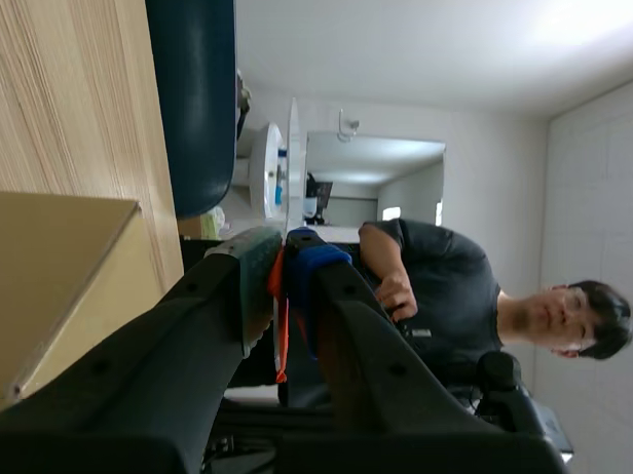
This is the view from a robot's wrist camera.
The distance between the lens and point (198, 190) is 22.7 in.
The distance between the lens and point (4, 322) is 4.9 in.
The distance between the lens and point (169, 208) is 20.7 in.
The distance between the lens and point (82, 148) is 12.3 in.
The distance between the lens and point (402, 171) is 117.6 in.
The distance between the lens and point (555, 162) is 94.8 in.
